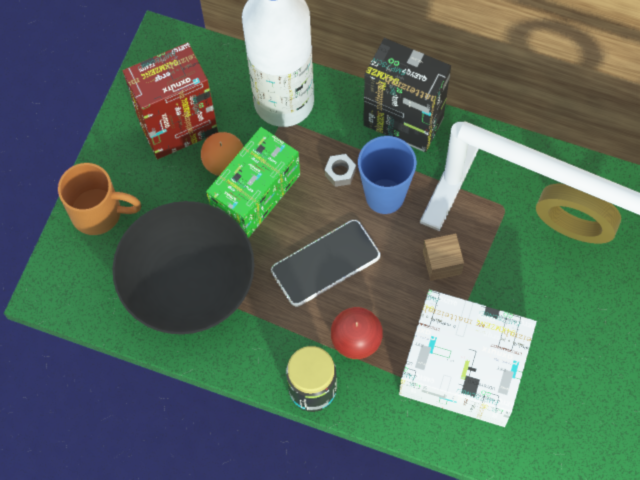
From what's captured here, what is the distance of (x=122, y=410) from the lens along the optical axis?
2767 mm

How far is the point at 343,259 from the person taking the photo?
1867 millimetres

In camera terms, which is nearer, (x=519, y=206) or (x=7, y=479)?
(x=519, y=206)

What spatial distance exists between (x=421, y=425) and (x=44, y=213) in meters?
1.391

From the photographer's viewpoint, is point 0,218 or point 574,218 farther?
point 0,218

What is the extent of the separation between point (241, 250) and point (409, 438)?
341 mm

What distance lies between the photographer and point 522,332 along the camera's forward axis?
1746 mm

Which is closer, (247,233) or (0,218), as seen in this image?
(247,233)

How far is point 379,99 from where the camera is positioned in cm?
185.3

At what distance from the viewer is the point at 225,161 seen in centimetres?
188.1

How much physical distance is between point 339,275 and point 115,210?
1.065ft

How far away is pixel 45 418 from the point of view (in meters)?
2.763

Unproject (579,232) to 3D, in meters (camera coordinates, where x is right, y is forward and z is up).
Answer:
(0.352, 1.831, 0.010)

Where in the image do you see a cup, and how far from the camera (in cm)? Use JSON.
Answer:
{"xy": [386, 170], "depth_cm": 189.3}

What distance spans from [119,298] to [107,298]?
71mm

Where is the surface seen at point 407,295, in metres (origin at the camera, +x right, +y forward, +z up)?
(0.120, 1.855, -0.076)

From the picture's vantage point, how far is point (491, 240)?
1882mm

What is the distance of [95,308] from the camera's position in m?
1.858
